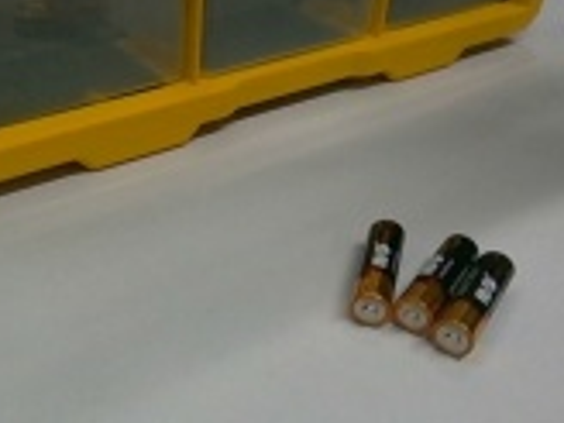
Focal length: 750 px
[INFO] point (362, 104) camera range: 0.41 m
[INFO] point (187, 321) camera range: 0.25 m
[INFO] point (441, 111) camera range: 0.41 m
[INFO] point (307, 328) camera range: 0.26 m
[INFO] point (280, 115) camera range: 0.39 m
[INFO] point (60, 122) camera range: 0.31 m
